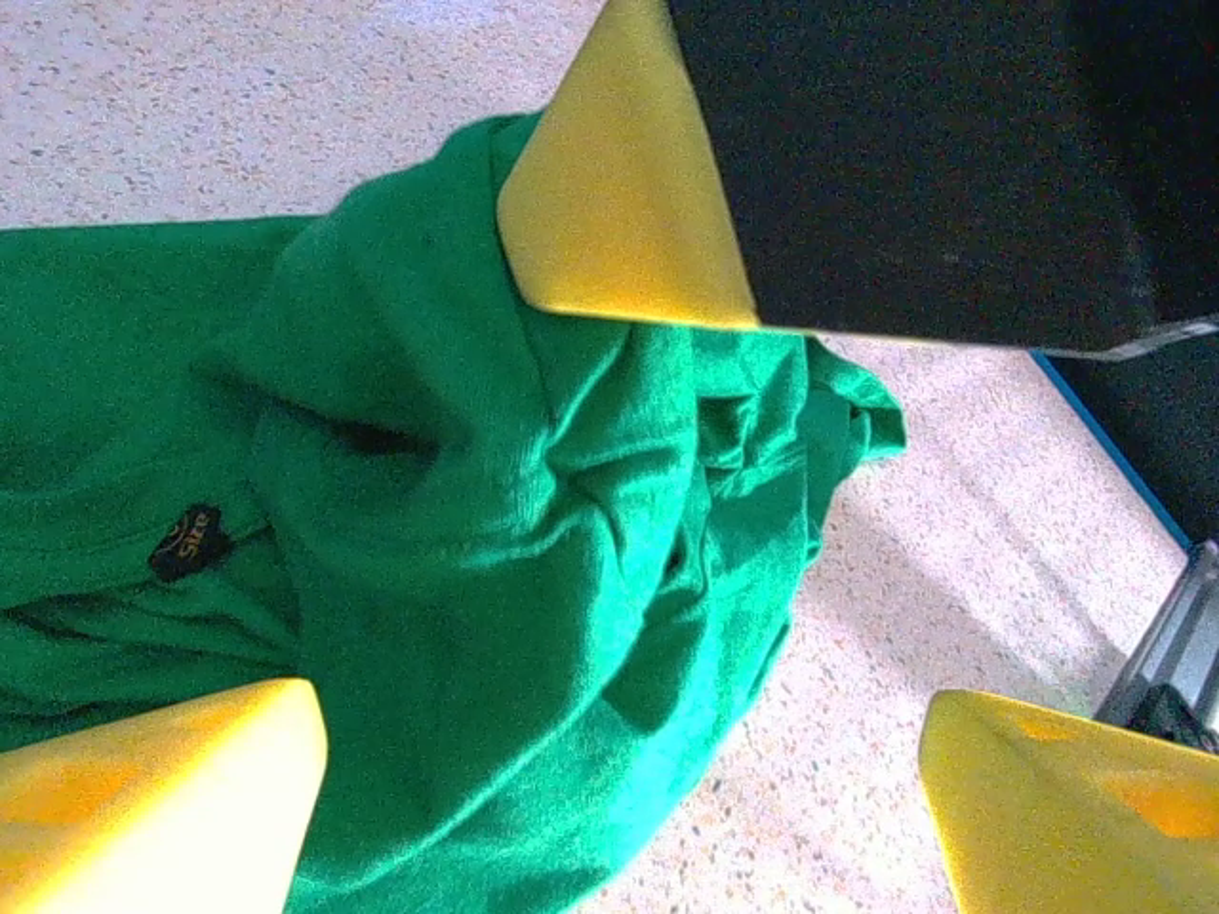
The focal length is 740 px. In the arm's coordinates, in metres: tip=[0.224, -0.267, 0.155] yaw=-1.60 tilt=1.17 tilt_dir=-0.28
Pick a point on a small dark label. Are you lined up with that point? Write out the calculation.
Small dark label: pixel (197, 541)
Spot straight below the gripper: (346, 863)
Gap right in the image ≈ -0.058 m
Gap up in the image ≈ 0.058 m
Image right, in the arm's axes = (cos(yaw), sin(yaw)) = (cos(-1.60), sin(-1.60)) = (-0.029, -1.000)
Image up, in the arm's axes = (-sin(yaw), cos(yaw)) = (1.000, -0.029)
Move = gap right × image right + gap up × image up = -0.058 × (-0.029, -1.000) + 0.058 × (1.000, -0.029) = (0.060, 0.056) m
Target = tip + move = (0.224, -0.267) + (0.060, 0.056) = (0.284, -0.211) m
Length of the move = √(0.060² + 0.056²) = 0.082 m
Lined up (within 0.02 m)? 0.082 ≥ 0.02, so no
